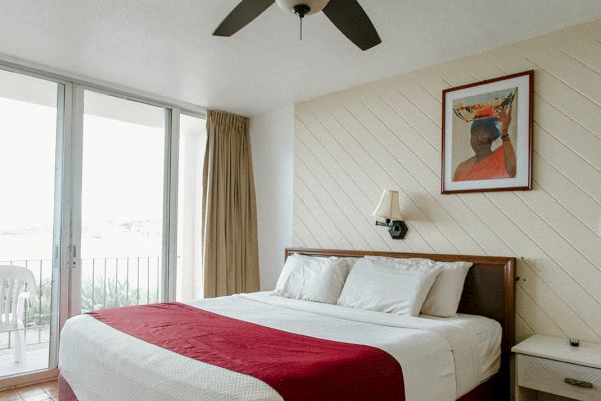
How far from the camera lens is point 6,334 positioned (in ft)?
11.1

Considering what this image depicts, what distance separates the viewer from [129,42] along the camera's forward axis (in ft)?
9.57

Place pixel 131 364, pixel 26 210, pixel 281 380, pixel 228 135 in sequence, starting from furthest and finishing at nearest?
pixel 228 135, pixel 26 210, pixel 131 364, pixel 281 380

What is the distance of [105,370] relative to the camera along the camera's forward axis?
200 cm

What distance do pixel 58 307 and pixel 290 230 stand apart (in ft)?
6.98

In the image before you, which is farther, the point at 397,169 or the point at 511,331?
the point at 397,169

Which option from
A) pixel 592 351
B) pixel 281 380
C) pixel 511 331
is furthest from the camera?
pixel 511 331

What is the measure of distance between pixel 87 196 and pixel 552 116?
3589mm

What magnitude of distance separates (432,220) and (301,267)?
109cm

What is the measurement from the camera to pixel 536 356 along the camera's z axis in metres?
2.30

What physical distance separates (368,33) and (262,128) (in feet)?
8.63

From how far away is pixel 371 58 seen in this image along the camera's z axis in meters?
3.19

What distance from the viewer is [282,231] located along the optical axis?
4.46m

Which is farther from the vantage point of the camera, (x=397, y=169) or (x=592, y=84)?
(x=397, y=169)

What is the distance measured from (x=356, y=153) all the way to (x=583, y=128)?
1.70 metres

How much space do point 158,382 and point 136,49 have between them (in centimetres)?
231

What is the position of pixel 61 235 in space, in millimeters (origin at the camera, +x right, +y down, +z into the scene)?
(-1937, 280, 3508)

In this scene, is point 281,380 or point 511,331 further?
point 511,331

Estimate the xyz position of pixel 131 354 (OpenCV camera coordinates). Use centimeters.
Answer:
(-74, 68, 191)

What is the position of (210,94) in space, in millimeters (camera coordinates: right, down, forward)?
(-837, -987, 4039)

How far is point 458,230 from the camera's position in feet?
10.2

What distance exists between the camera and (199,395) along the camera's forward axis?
4.94ft

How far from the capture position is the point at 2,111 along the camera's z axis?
3350 millimetres
